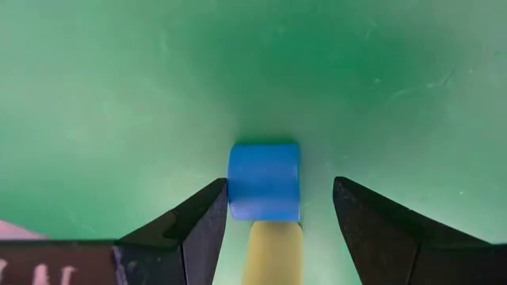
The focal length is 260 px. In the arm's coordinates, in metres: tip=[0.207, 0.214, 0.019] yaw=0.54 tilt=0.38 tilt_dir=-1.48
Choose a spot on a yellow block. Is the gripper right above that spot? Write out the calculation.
Yellow block: pixel (272, 253)
Spot straight below the gripper: (279, 187)
Offset right in the picture ≈ -0.001 m
Offset up in the picture ≈ -0.030 m
Picture right, in the arm's axes = (cos(yaw), sin(yaw)) = (cos(0.54), sin(0.54)) = (0.858, 0.514)
Picture up, in the arm's axes = (-sin(yaw), cos(yaw)) = (-0.514, 0.858)
Move = offset right · picture right + offset up · picture up = -0.001 · (0.858, 0.514) + (-0.030) · (-0.514, 0.858) = (0.015, -0.026) m
Goal = tip + move = (0.207, 0.214) + (0.015, -0.026) = (0.222, 0.188) m
Length of the move = √(0.015² + (-0.026)²) = 0.030 m
Lined up (within 0.02 m)? 0.030 ≥ 0.02, so no
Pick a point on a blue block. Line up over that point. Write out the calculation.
Blue block: pixel (264, 181)
Spot straight below the gripper: (279, 187)
Offset right in the picture ≈ -0.006 m
Offset up in the picture ≈ 0.005 m
Picture right, in the arm's axes = (cos(yaw), sin(yaw)) = (cos(0.54), sin(0.54)) = (0.858, 0.514)
Picture up, in the arm's axes = (-sin(yaw), cos(yaw)) = (-0.514, 0.858)
Move = offset right · picture right + offset up · picture up = -0.006 · (0.858, 0.514) + 0.005 · (-0.514, 0.858) = (-0.008, 0.001) m
Goal = tip + move = (0.207, 0.214) + (-0.008, 0.001) = (0.199, 0.215) m
Length of the move = √((-0.008)² + 0.001²) = 0.008 m
Lined up before the move (within 0.02 m)? 0.008 < 0.02, so yes
